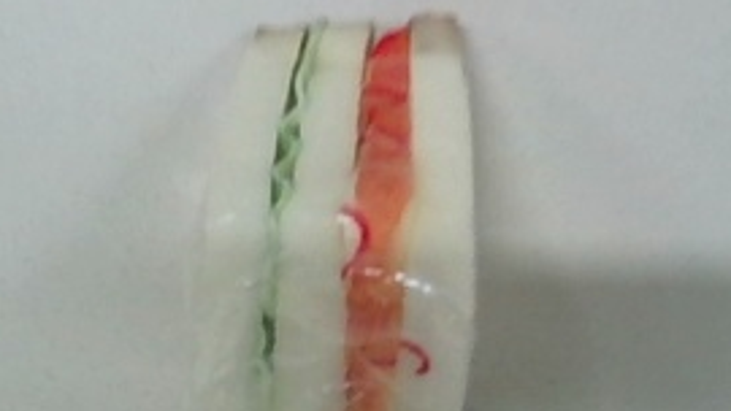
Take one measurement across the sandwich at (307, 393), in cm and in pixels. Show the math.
Real size ≈ 4.5 cm
Endpoints: (195, 386), (462, 403)
Size in the image = √((462 - 195)² + (403 - 386)²) = 268 px
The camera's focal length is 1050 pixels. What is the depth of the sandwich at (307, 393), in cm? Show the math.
Distance from the camera = focal length · real size / size in the image = 1050 · 4.5 / 268 = 17.6 cm
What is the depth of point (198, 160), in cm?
23.3
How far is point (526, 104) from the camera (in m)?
0.235
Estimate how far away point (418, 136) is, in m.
0.191
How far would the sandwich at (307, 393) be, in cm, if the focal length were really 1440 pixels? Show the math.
Distance from the camera = focal length · real size / size in the image = 1440 · 4.5 / 268 = 24.2 cm
